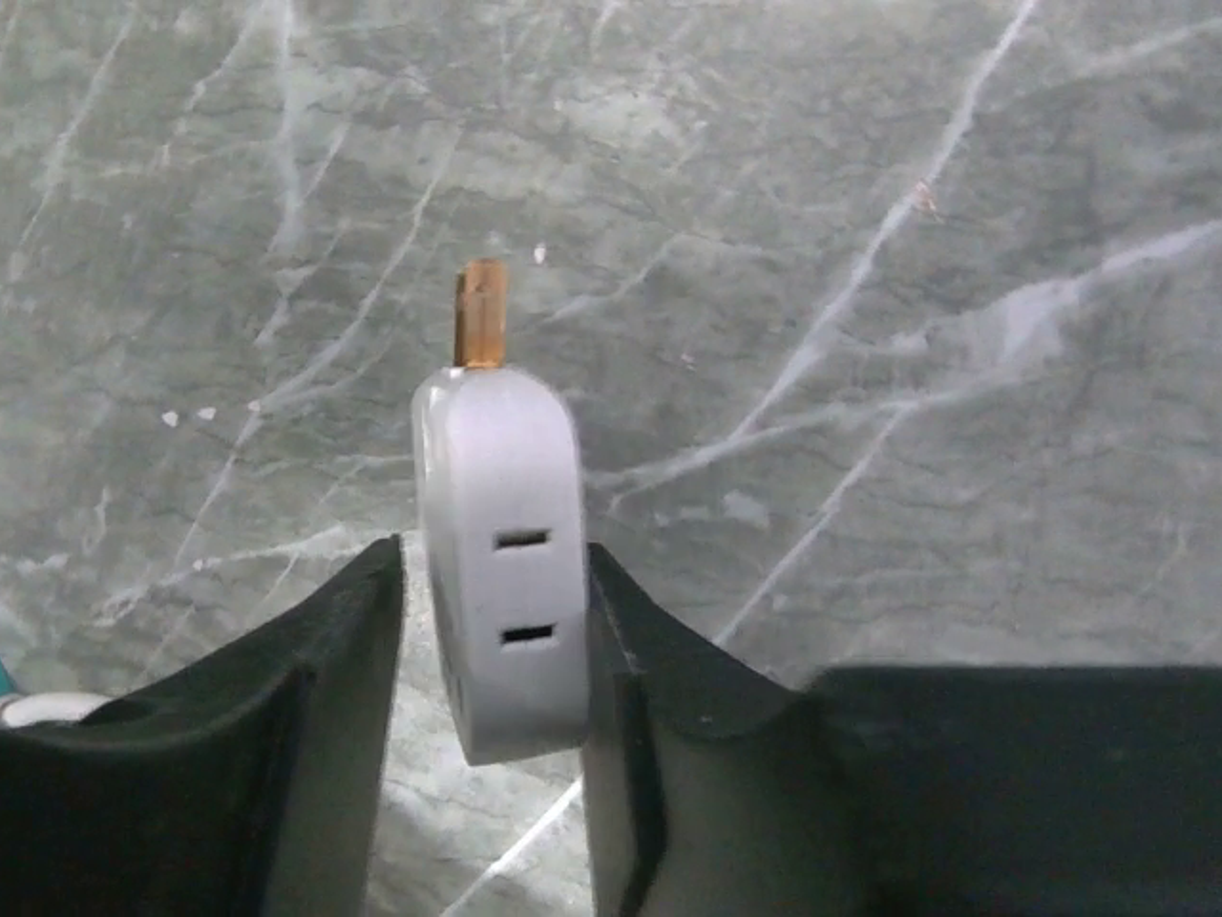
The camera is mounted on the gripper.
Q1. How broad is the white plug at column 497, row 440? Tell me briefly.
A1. I'd estimate 0.021 meters.

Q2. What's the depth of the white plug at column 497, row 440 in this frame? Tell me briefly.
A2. It's about 0.106 meters away.

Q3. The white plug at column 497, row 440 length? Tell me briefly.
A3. I'd put the white plug at column 497, row 440 at 0.051 meters.

